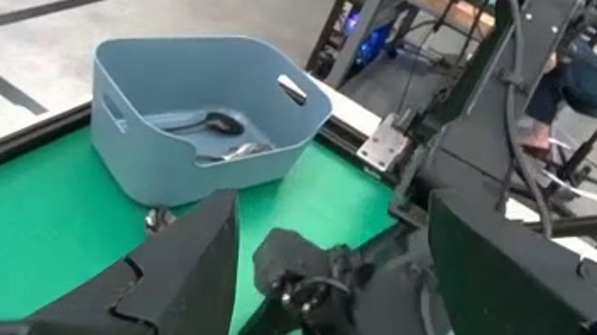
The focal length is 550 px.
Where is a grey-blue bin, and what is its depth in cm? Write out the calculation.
Position in the image: (168, 78)
Endpoints: (92, 121), (325, 121)
Span in pixels = 325 − 92 = 233 px
Physical span ≈ 28.1 cm
Depth = focal length × physical span ÷ span in pixels = 550 × 28.1 ÷ 233 = 66.3 cm
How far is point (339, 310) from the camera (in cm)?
39.4
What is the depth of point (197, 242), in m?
0.08
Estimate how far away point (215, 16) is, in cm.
299.9
